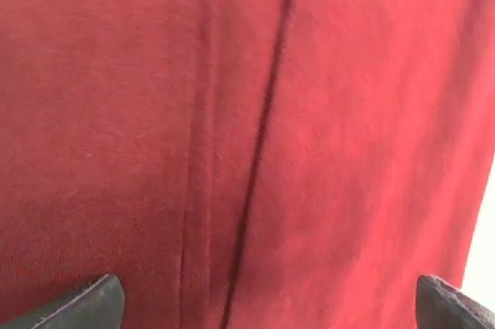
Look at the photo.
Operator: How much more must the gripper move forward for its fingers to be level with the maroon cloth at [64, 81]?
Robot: 22 millimeters
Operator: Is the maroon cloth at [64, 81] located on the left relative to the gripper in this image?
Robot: yes
